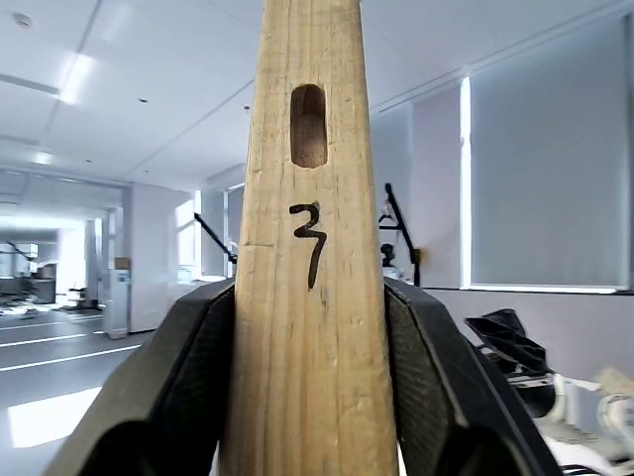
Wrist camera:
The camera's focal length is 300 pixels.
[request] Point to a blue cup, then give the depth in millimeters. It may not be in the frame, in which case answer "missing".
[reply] missing
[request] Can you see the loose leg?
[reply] Yep
